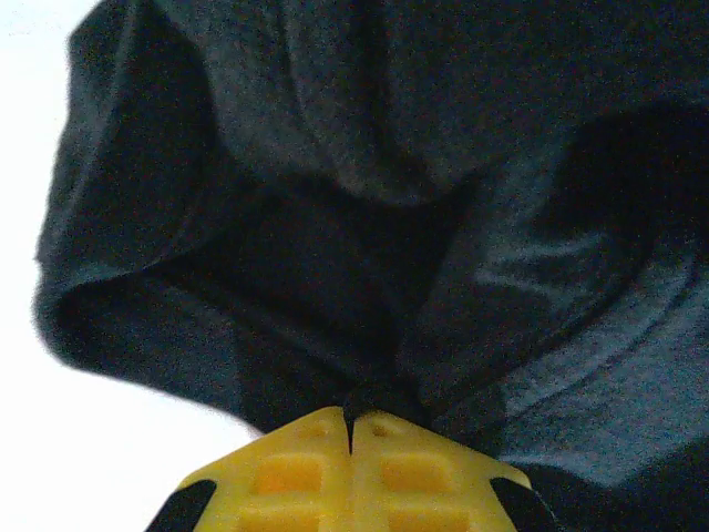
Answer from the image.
Question: Which sits closer to the camera, the spot at 213,469 or the spot at 352,372, in this frame? Answer in a sentence.
Answer: Pretty sure it's the spot at 213,469.

Question: I want to know how far the spot at 24,105 is from the camera. Answer in a sentence.
Answer: The spot at 24,105 sits about 99 mm away.

Question: What is the direct line distance between the spot at 24,105 and the spot at 27,505? Tell me briefly.
Answer: 98 mm or so.

Question: Is the spot at 188,220 at less than 40 mm from the camera?
Answer: No

Question: Taking depth into account, what's the distance between the spot at 115,477 and the spot at 352,372? Answer in a sentence.
Answer: That's roughly 69 mm.

Question: what's the real distance the spot at 188,220 to the spot at 213,469
Answer in a sentence.
Answer: It's about 49 mm.

Question: Is the gap between the camera and the spot at 27,505 smaller than 200 mm?
Answer: Yes

